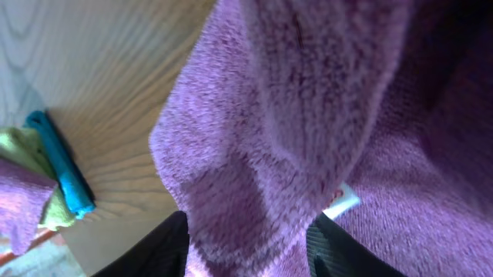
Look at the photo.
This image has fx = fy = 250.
How far ahead along the tool axis is the green cloth seen at column 21, row 145 from the TCP? Use mm.
196 mm

Gripper needs to face the purple cloth seen at column 333, row 91. What's the shift across and up/down? Use mm.
30 mm right; 51 mm up

Looking down the gripper's axis, how far ahead of the tips is the purple cloth seen at column 333, row 91? Use mm.
10 mm

Is the gripper currently to the right of the green cloth seen at column 21, row 145, so that it must move left? Reply YES or NO.
YES

